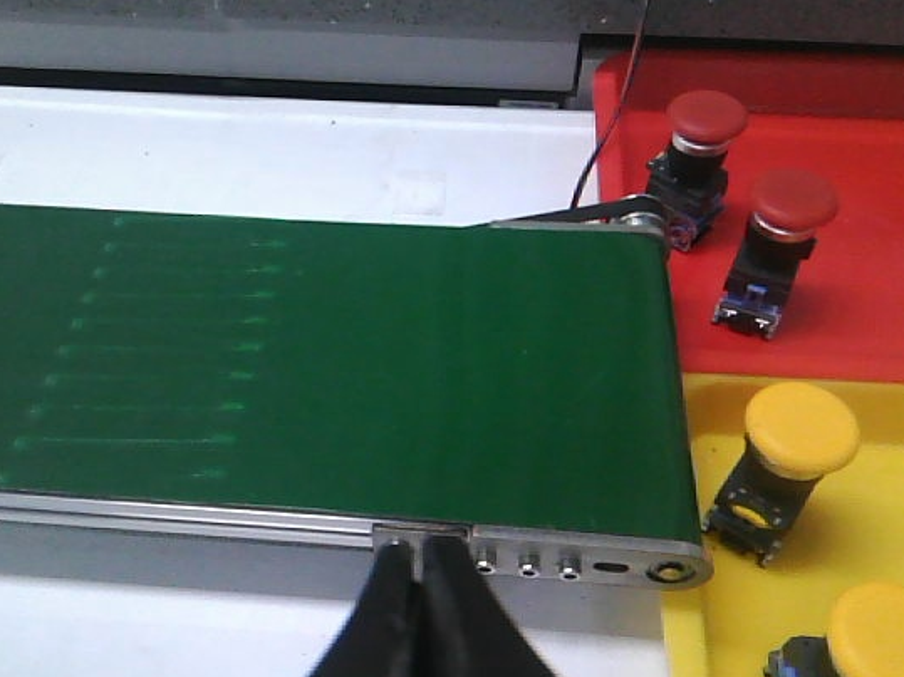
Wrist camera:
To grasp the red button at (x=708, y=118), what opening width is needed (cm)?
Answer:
3.5 centimeters.
